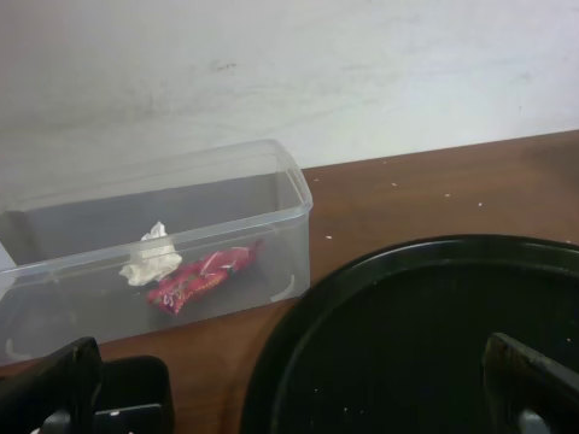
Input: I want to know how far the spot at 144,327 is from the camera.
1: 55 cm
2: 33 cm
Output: 2: 33 cm
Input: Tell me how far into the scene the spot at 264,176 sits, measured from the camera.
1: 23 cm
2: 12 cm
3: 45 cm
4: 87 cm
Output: 3: 45 cm
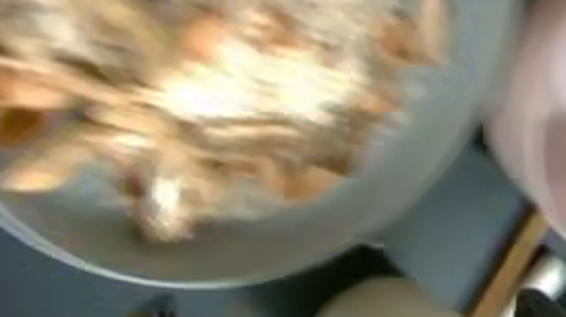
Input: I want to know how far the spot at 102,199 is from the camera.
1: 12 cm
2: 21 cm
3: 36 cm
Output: 2: 21 cm
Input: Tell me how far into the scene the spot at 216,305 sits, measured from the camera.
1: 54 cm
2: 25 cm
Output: 2: 25 cm
